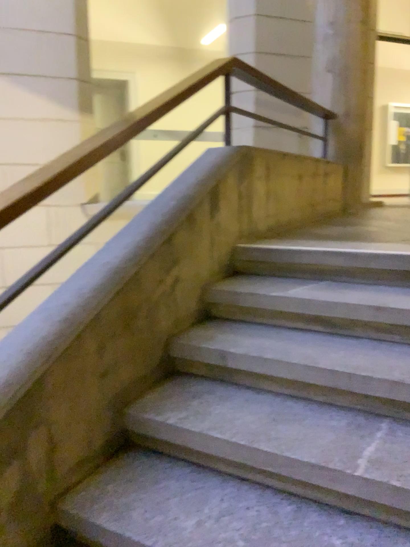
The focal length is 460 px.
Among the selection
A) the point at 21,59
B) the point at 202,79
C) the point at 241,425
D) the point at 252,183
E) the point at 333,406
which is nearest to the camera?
the point at 241,425

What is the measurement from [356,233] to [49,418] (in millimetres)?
2344

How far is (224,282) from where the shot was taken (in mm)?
2195

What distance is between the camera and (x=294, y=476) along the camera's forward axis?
1364 mm

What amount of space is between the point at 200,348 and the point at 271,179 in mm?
1372

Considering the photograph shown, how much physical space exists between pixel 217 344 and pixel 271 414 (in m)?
0.38

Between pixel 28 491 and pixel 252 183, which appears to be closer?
pixel 28 491

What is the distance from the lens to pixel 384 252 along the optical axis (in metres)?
2.09

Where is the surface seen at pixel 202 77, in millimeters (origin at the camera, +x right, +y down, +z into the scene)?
(-6, -906, 2180)

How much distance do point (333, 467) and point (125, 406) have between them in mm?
735

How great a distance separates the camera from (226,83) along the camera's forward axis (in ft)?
8.10

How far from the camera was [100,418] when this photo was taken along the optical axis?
154 centimetres

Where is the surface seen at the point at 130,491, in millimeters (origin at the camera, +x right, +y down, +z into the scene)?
(-225, 681, 1394)

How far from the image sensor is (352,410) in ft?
5.11

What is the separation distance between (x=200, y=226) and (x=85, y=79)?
3181 millimetres

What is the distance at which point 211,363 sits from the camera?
1.82m

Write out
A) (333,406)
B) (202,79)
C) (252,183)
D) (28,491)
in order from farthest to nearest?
(252,183)
(202,79)
(333,406)
(28,491)

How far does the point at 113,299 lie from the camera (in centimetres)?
158

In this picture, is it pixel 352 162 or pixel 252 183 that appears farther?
pixel 352 162

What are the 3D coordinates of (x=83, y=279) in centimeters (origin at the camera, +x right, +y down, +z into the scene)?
(-44, 5, 168)

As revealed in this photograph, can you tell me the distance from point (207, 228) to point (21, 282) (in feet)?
3.08

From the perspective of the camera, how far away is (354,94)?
183 inches

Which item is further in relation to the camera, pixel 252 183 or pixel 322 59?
pixel 322 59
